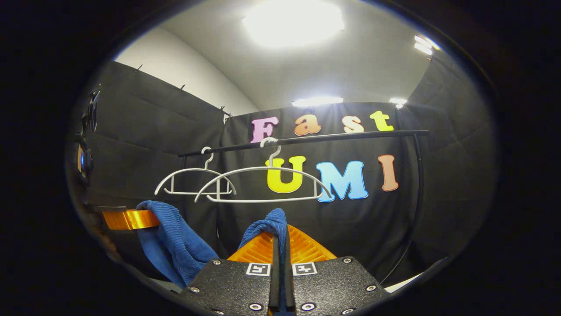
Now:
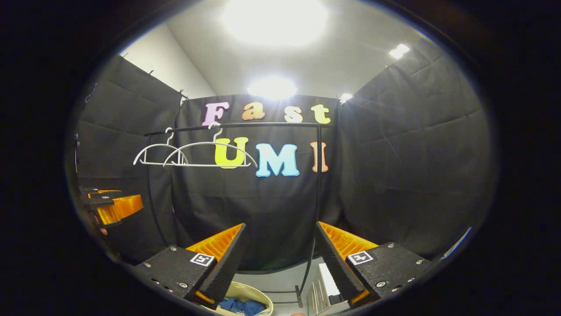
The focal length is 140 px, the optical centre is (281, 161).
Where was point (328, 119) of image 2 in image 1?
[391, 127]
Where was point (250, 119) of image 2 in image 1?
[305, 134]
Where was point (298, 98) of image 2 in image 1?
[353, 107]
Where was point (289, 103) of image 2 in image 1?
[345, 113]
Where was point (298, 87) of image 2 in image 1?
[344, 96]
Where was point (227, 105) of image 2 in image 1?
[276, 120]
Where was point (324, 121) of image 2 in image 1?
[388, 129]
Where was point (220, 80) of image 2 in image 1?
[261, 94]
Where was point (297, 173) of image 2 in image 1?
[366, 194]
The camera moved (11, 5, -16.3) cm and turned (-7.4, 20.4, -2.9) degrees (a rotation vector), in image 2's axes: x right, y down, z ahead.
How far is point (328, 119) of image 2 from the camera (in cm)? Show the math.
Match in image 1: (391, 127)
Lens distortion: too large to triangulate
Depth by eye ≈ 127.2 cm
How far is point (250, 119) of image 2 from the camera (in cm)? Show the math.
Match in image 1: (305, 134)
Lens distortion: too large to triangulate
Depth by eye ≈ 125.1 cm
